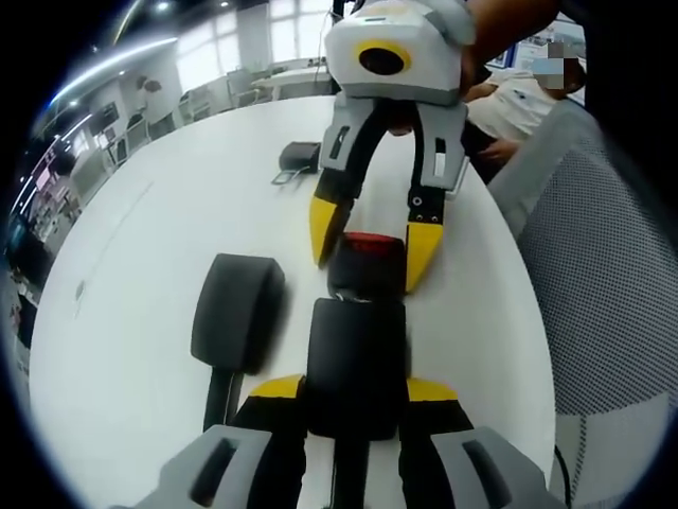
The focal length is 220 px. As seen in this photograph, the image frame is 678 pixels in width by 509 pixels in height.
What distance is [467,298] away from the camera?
153 millimetres

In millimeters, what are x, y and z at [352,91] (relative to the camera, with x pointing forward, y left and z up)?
(115, -2, 122)

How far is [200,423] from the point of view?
0.099m

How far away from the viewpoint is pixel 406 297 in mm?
153

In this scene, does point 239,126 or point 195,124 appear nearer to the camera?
point 239,126

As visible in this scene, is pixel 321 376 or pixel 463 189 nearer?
pixel 321 376

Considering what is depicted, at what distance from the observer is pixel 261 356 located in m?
0.129

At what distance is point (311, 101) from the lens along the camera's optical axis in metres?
0.486

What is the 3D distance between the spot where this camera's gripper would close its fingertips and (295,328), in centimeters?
5.2

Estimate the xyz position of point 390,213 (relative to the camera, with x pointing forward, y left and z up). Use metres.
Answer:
(0.203, -0.039, 0.055)

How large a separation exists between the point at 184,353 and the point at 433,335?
7.06 inches

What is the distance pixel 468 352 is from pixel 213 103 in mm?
4616

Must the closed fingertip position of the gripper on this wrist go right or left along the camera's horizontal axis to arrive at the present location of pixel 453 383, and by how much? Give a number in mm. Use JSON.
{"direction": "right", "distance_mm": 63}

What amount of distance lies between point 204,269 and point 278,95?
6.942 ft

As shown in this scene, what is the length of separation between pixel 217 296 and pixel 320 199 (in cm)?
9.4

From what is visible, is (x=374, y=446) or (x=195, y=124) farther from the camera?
(x=195, y=124)

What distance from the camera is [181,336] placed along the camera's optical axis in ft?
0.435

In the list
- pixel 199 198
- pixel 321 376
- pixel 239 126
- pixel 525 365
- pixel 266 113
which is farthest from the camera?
pixel 266 113

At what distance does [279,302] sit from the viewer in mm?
150

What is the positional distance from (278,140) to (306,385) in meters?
0.363

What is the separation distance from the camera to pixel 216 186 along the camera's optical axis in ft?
0.793

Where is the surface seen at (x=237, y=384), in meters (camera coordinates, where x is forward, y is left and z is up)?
(0.117, 0.070, -0.071)

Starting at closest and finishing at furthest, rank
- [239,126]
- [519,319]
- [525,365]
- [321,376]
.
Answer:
[321,376] < [525,365] < [519,319] < [239,126]

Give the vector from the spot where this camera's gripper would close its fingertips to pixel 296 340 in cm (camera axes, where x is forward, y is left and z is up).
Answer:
(2.1, 3.7, 1.5)

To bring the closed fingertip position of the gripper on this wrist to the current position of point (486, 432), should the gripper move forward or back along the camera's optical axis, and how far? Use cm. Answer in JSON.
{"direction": "back", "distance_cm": 6.4}

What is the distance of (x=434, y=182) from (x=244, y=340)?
147 mm

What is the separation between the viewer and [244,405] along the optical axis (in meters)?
0.074
